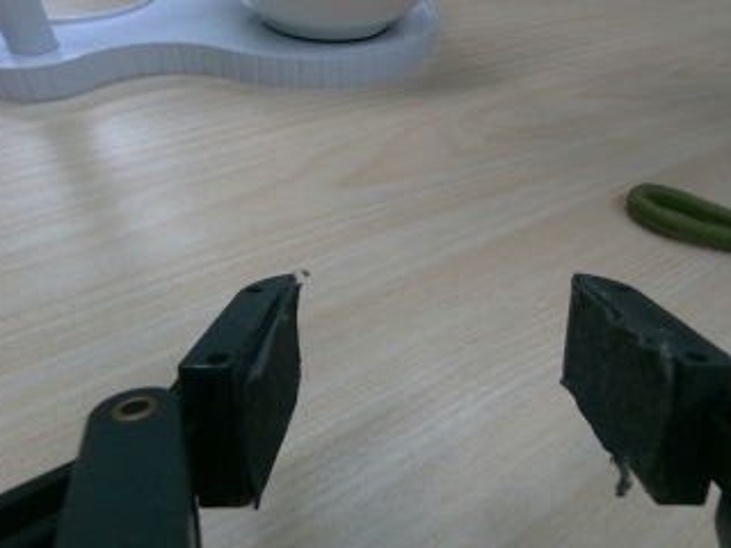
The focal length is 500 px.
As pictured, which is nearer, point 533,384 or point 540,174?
point 533,384

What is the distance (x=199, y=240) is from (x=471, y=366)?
9.9 cm

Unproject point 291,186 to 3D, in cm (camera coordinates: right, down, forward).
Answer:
(-2.9, -3.4, 19.7)

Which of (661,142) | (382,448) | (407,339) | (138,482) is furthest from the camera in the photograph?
(661,142)

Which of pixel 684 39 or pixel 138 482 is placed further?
pixel 684 39

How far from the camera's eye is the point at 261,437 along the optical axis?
7.5 cm

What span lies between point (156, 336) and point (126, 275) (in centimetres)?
2.8

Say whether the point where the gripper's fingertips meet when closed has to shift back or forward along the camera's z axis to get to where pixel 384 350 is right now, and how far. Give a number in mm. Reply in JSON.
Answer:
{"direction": "forward", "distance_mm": 31}

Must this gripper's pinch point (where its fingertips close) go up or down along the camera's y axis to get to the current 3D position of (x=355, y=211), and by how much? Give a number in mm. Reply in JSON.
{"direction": "up", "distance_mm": 31}

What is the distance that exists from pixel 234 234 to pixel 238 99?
0.329ft

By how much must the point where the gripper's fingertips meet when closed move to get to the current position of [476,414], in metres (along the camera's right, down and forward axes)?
(0.013, 0.030, 0.018)

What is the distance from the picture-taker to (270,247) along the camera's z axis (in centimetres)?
17.1

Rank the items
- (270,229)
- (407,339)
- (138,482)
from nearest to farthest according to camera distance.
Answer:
(138,482) < (407,339) < (270,229)

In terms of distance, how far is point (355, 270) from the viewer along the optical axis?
6.54 inches

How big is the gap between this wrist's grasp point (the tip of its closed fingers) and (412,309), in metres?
0.043

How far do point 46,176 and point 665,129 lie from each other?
0.291 metres

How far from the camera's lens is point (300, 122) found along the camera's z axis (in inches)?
9.14

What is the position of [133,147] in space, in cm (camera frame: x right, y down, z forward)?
(-9.4, -5.2, 20.8)

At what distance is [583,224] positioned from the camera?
192mm

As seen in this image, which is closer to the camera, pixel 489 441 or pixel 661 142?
pixel 489 441

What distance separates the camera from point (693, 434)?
0.066 metres

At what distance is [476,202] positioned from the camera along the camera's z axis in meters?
0.198

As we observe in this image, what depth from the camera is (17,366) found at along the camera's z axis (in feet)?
0.436

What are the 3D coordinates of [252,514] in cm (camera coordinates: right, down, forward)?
(-2.5, 5.3, 11.0)

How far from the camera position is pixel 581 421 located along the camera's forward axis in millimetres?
130

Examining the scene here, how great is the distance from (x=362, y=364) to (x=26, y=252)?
11.3 centimetres

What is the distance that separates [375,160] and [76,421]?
0.474 ft
